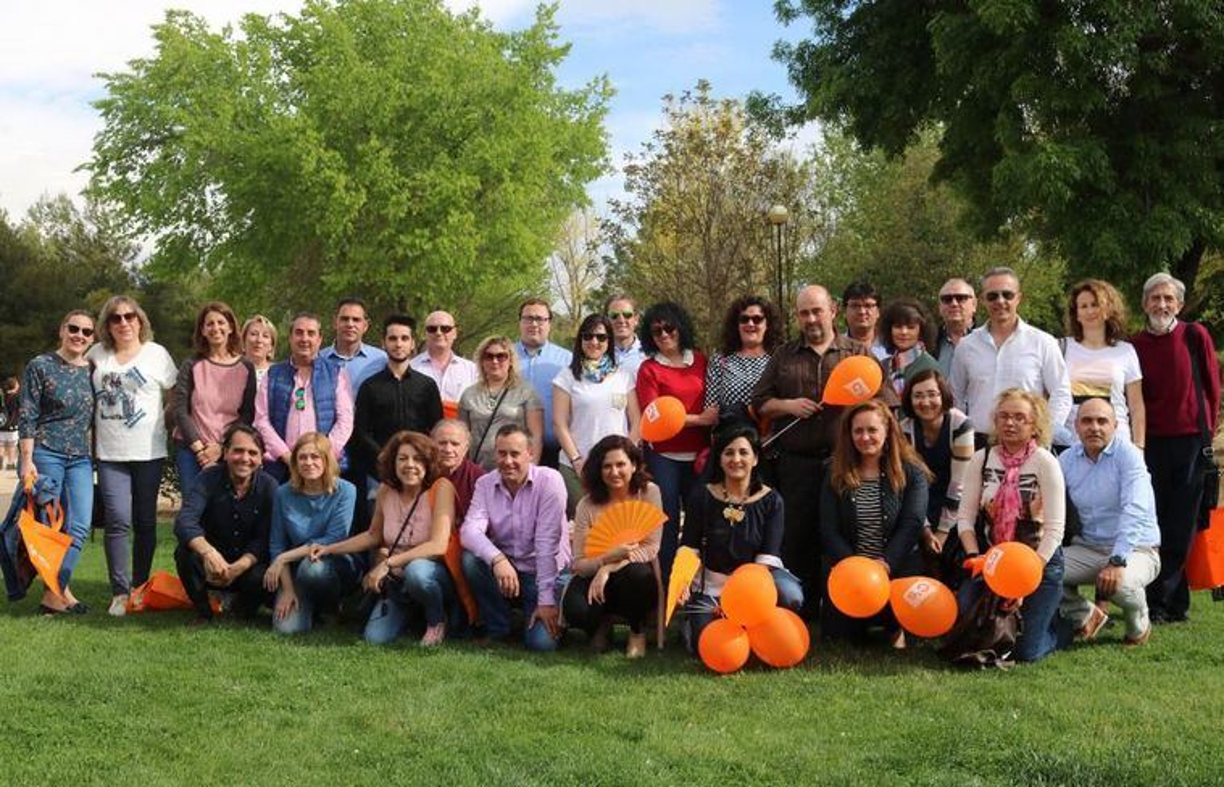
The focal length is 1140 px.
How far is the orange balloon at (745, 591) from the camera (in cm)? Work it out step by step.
Endpoints: (748, 563), (748, 627)
Physical size ≈ 31.1 cm
Size in pixels = 627 - 563 = 64 px
Distance from the camera = focal length * physical size / size in pixels = 1140 * 31.1 / 64 = 554.0 cm
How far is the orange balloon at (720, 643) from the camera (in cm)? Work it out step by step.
Endpoints: (723, 618), (723, 675)
Physical size ≈ 27.5 cm
Size in pixels = 675 - 618 = 57 px
Distance from the camera = focal length * physical size / size in pixels = 1140 * 27.5 / 57 = 550.0 cm
